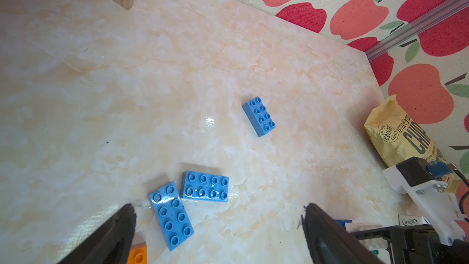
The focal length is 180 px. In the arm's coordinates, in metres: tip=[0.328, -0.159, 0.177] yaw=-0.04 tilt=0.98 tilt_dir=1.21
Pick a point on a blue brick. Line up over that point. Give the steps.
Blue brick: pixel (177, 230)
Going straight down, the gripper lands at: (170, 205)
Gap right in the image ≈ 0.011 m
Gap up in the image ≈ -0.026 m
Image right, in the arm's axes = (cos(yaw), sin(yaw)) = (cos(-0.04), sin(-0.04)) = (0.999, -0.040)
Image up, in the arm's axes = (-sin(yaw), cos(yaw)) = (0.040, 0.999)
Move = gap right × image right + gap up × image up = 0.011 × (0.999, -0.040) + (-0.026) × (0.040, 0.999) = (0.010, -0.026) m
Goal = tip + move = (0.328, -0.159) + (0.010, -0.026) = (0.338, -0.185) m
Distance to move = √(0.010² + (-0.026)²) = 0.028 m
Lined up already (within 0.02 m)? 0.028 ≥ 0.02, so no
